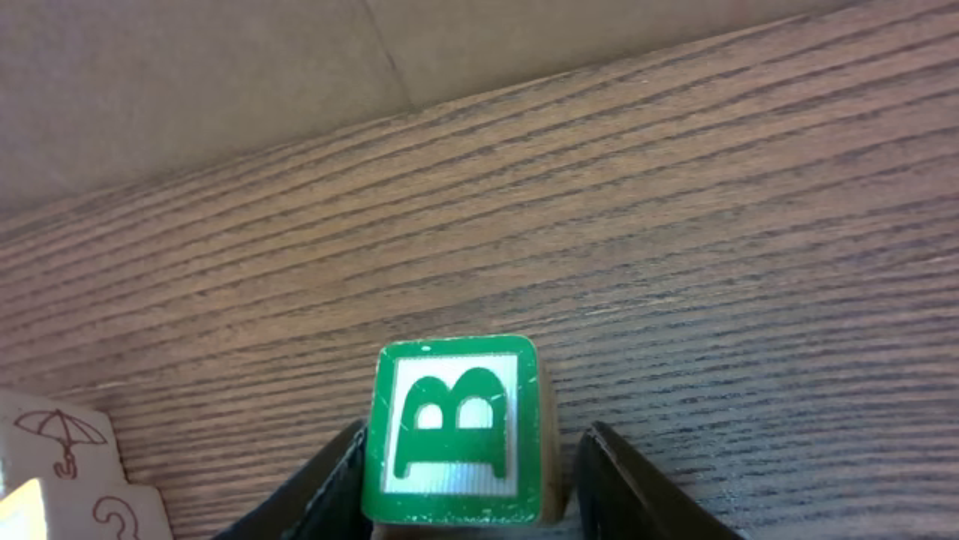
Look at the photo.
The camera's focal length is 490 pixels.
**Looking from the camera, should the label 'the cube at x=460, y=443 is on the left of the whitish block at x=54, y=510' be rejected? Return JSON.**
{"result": "yes"}

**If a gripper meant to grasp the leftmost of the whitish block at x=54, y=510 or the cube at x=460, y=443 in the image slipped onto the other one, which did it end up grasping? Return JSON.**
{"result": "the cube"}

